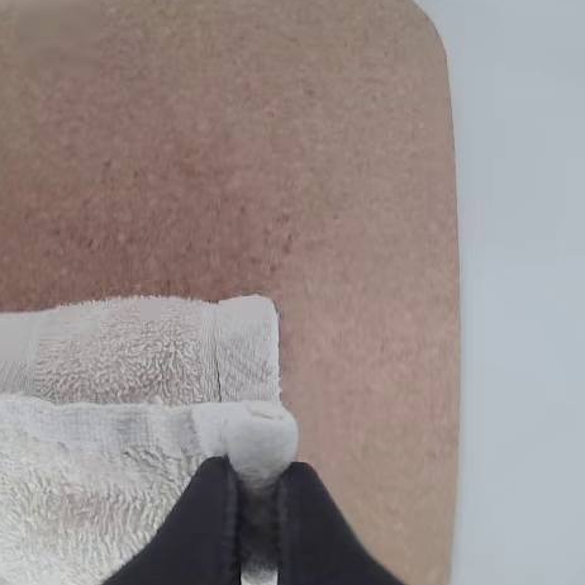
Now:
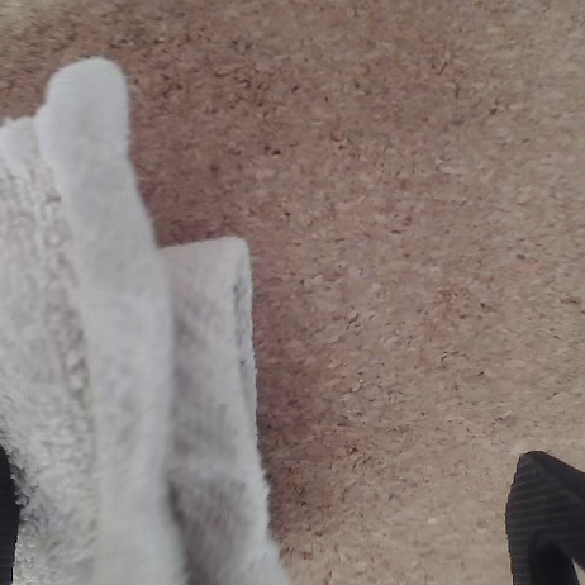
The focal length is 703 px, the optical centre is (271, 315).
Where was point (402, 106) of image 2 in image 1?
[352, 349]
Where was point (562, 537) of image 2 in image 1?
on the gripper
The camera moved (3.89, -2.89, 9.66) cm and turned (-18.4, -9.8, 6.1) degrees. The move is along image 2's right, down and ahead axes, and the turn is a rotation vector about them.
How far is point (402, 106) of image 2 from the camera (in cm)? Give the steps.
Match in image 1: (352, 349)
Lens distortion: too large to triangulate
Estimated depth ~ 11.2 cm
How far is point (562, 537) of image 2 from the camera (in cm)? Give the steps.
Match in image 1: it moves with the camera, so can't triangulate
Estimated depth ~ 7.8 cm
